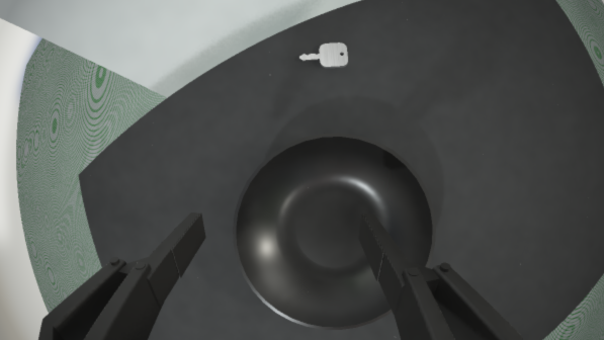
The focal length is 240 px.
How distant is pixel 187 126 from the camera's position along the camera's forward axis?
24.2 cm

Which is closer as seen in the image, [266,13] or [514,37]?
[514,37]

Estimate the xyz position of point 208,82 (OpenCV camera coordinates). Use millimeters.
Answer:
(-103, -97, 241)

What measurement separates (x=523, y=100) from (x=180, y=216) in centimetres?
41.2

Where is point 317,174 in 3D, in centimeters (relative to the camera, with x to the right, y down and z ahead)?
(1.3, 0.4, 20.7)

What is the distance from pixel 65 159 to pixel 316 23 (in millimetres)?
2640

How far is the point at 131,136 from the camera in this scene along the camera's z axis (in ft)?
0.84

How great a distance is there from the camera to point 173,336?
0.23 metres

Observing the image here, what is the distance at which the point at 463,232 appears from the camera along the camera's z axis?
0.19 m

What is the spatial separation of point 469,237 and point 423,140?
0.355ft

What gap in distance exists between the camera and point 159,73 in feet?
1.83

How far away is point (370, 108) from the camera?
0.21m

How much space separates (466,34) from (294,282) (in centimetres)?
32.1

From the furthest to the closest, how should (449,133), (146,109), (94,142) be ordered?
(94,142)
(146,109)
(449,133)

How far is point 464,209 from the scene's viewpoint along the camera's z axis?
0.19 metres

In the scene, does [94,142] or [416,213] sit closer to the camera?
[416,213]

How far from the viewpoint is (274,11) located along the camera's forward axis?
21.22 inches
